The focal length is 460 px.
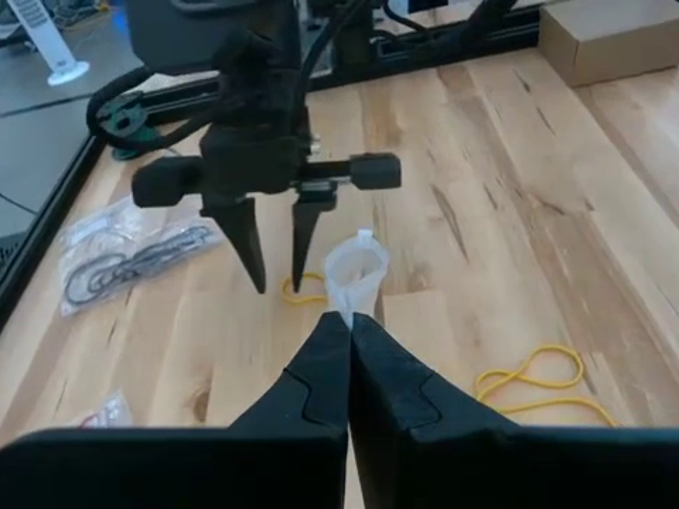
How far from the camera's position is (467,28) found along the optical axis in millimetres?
581

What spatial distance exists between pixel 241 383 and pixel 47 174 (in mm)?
2360

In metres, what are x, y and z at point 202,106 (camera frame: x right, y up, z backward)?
(-0.189, 0.203, -0.618)

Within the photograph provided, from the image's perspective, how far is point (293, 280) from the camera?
1.117 feet

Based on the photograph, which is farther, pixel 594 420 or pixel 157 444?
pixel 594 420

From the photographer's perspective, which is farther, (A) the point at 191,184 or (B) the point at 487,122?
(B) the point at 487,122

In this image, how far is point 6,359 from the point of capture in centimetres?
38.2

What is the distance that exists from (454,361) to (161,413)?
210 millimetres

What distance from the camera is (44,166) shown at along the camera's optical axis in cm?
223.6

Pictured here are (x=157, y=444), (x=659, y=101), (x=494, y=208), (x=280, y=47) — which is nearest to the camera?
(x=157, y=444)

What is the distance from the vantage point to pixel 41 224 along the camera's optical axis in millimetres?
495

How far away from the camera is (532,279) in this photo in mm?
348

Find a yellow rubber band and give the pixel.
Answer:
[302, 299]

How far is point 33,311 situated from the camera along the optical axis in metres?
0.419

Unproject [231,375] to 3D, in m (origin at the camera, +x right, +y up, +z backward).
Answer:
(-0.081, -0.090, -0.334)

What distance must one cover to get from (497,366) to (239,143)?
214 mm

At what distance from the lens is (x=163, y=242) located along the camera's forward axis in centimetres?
44.5

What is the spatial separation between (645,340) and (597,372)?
0.130ft
